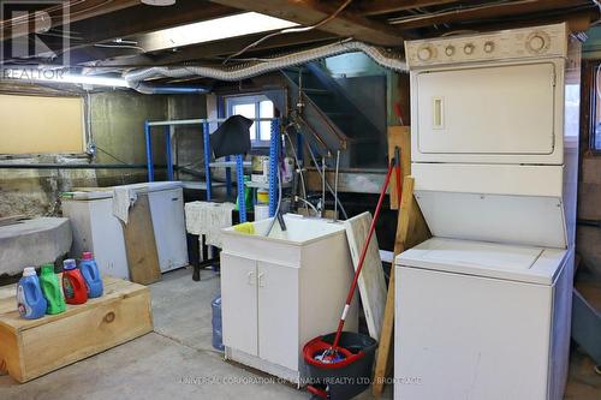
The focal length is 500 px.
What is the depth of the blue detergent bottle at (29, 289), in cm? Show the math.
Edge pixels: (24, 268), (38, 318)
Actual size ≈ 31.2 cm
Size in the image = sqrt((38 - 24)^2 + (318 - 268)^2) = 52 px
Distance from the camera = focal length * actual size / size in the image = 500 * 31.2 / 52 = 300.0 cm
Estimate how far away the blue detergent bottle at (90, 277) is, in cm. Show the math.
Edge pixels: (84, 251), (98, 297)
Actual size ≈ 32.4 cm
Size in the image = sqrt((98 - 84)^2 + (297 - 251)^2) = 48 px
Distance from the camera = focal length * actual size / size in the image = 500 * 32.4 / 48 = 337.5 cm
